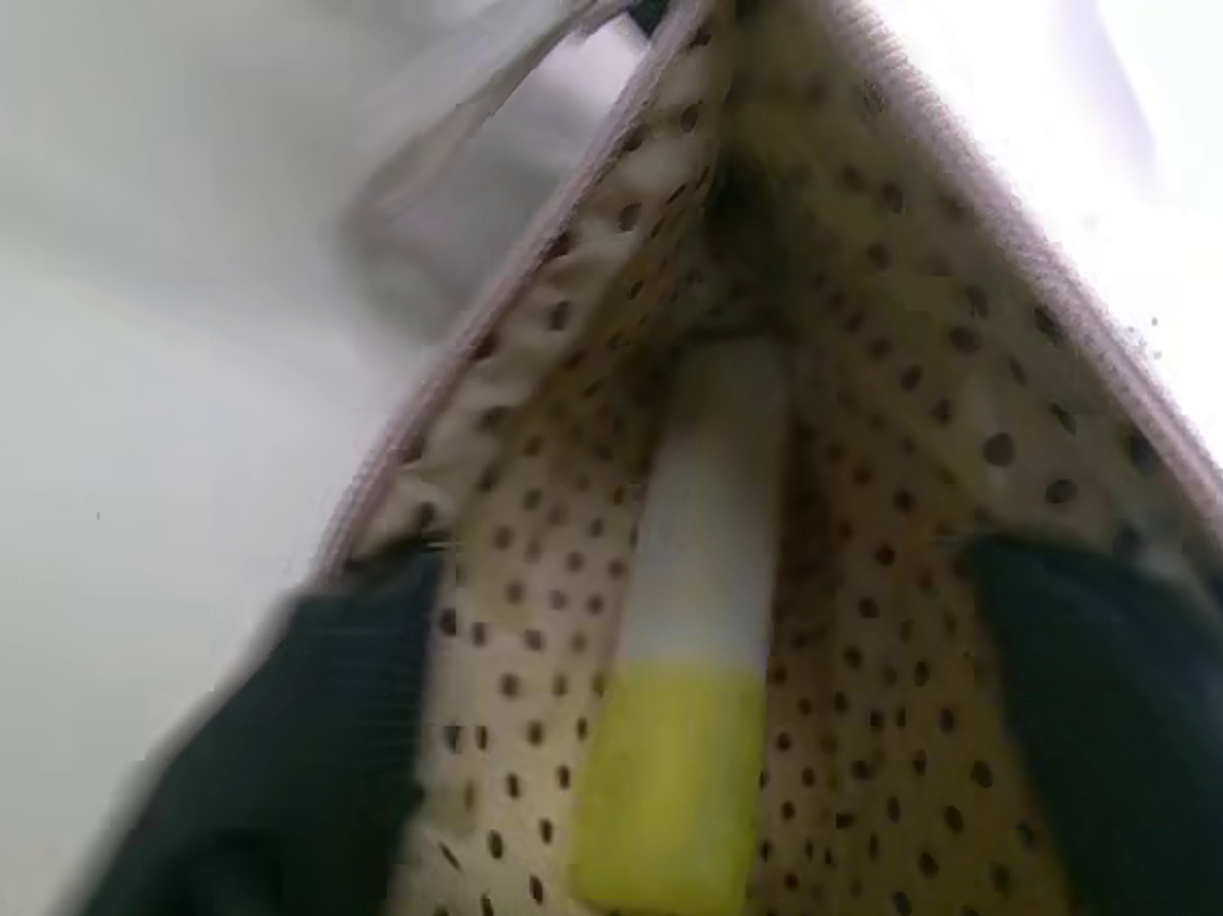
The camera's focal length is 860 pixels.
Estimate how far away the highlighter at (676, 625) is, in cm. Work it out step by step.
Real size ≈ 2.1 cm
Endpoints: (624, 620), (770, 636)
Apparent size = √((770 - 624)² + (636 - 620)²) = 147 px
Distance = focal length · real size / apparent size = 860 · 2.1 / 147 = 12.3 cm
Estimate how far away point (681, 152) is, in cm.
9.5
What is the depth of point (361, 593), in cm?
7.9
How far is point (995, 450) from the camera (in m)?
0.09
